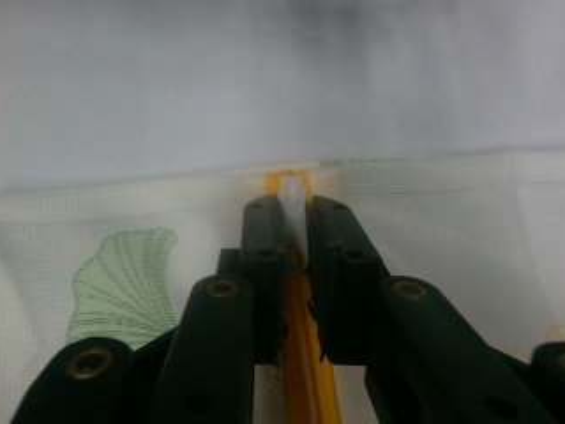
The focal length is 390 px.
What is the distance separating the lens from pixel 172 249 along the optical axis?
0.10m

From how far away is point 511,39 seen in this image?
0.14 metres

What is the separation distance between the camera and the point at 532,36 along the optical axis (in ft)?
0.46

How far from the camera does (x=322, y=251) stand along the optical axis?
8.2 cm

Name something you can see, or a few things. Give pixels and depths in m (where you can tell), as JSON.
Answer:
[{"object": "orange zipper", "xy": [306, 352], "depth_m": 0.091}, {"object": "mesh leaf-print bag", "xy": [101, 265]}]

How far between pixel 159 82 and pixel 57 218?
0.05m

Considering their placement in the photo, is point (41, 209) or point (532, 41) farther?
point (532, 41)

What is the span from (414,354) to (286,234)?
47 millimetres

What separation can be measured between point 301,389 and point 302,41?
106 millimetres

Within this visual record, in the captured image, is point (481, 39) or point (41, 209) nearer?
point (41, 209)

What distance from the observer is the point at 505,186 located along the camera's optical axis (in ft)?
0.34

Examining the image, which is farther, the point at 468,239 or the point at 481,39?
the point at 481,39

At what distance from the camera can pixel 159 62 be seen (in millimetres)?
123

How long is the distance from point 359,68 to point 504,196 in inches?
2.37

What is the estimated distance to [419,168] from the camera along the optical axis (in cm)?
10.5

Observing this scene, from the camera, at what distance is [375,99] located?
128mm

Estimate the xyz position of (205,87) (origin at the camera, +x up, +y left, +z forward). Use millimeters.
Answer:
(40, 25, 123)

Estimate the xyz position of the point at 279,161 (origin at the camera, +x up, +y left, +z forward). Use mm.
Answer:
(14, 1, 105)
